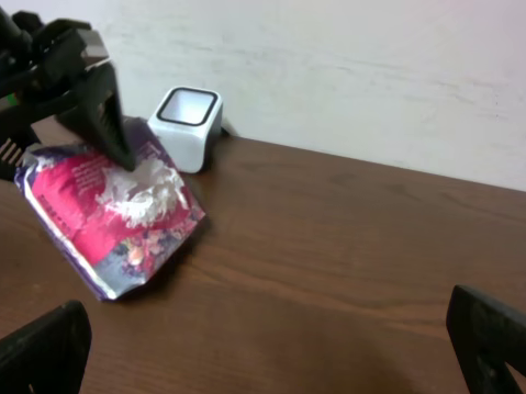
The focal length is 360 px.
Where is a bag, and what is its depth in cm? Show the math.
Location: (114, 224)
Opposite edges: (75, 145), (158, 268)
Apparent span = √((158 − 75)² + (268 − 145)²) = 148 px
Physical span ≈ 11.5 cm
Depth = focal length × physical span / apparent span = 360 × 11.5 / 148 = 28.0 cm
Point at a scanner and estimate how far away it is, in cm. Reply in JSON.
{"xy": [187, 123], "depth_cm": 47.6}
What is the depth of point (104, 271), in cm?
26.7
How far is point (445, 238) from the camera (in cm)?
42.9
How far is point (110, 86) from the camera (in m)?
0.245
